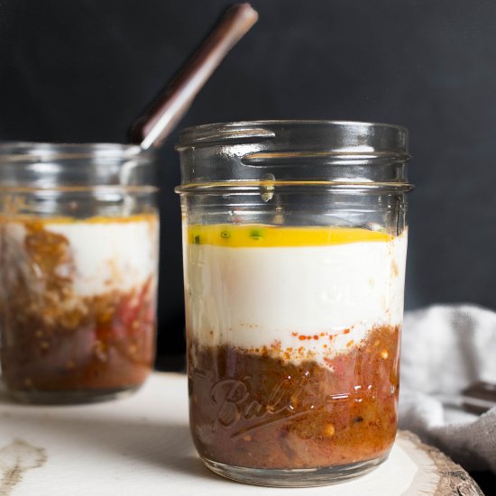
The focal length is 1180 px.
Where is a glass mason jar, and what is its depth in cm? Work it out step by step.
Pixel: (293, 297)
Endpoints: (293, 483), (296, 121)
Span in pixels = sqrt((296 - 293)^2 + (483 - 121)^2) = 362 px
True span ≈ 13.1 cm
Distance from the camera = focal length * true span / span in pixels = 1180 * 13.1 / 362 = 42.7 cm
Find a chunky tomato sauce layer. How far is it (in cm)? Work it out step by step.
Pixel: (295, 404)
Endpoints: (190, 411), (396, 399)
Span in pixels = sqrt((396 - 190)^2 + (411 - 399)^2) = 206 px
True span ≈ 7.5 cm
Distance from the camera = focal length * true span / span in pixels = 1180 * 7.5 / 206 = 43.0 cm
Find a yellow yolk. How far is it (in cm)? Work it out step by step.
Pixel: (280, 236)
Endpoints: (188, 234), (391, 236)
Span in pixels = sqrt((391 - 188)^2 + (236 - 234)^2) = 203 px
True span ≈ 7.3 cm
Distance from the camera = focal length * true span / span in pixels = 1180 * 7.3 / 203 = 42.4 cm
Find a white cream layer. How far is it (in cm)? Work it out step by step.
Pixel: (293, 293)
Endpoints: (187, 300), (403, 288)
Span in pixels = sqrt((403 - 187)^2 + (300 - 288)^2) = 216 px
True span ≈ 7.8 cm
Distance from the camera = focal length * true span / span in pixels = 1180 * 7.8 / 216 = 42.6 cm
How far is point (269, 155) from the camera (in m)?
0.43
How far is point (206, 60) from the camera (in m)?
0.55
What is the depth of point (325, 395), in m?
0.43
